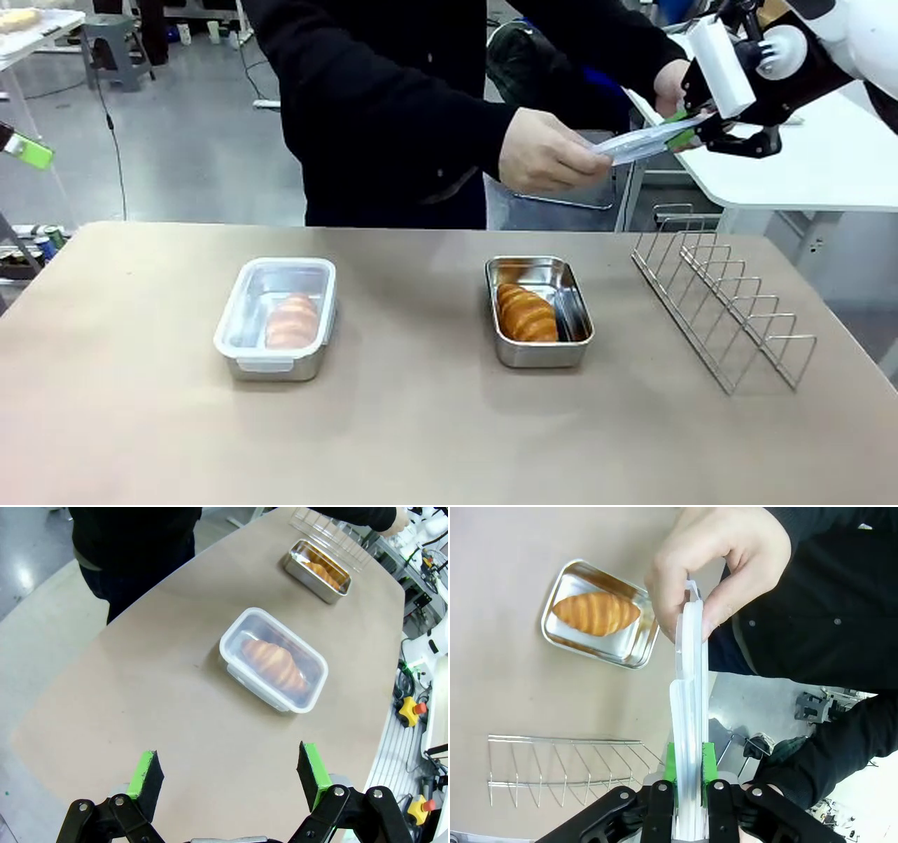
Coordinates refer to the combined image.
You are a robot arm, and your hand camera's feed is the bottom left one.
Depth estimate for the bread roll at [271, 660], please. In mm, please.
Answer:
438
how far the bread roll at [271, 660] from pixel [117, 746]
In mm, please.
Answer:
292
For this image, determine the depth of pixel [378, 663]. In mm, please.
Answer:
594
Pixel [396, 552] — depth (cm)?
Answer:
136.5
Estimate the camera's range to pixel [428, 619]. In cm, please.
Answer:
231.8
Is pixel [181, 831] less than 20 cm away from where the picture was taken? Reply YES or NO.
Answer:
NO.
